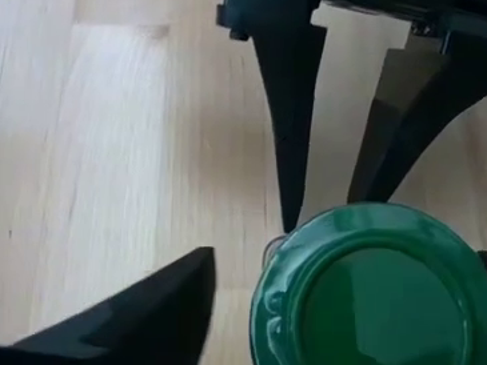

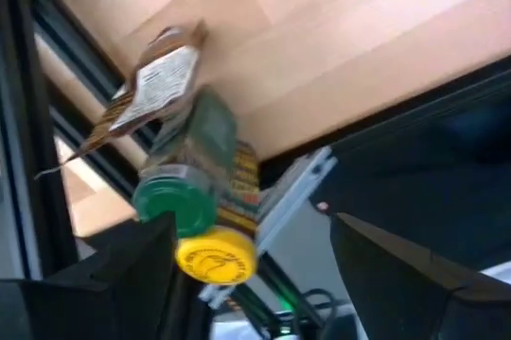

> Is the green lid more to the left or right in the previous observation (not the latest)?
Right.
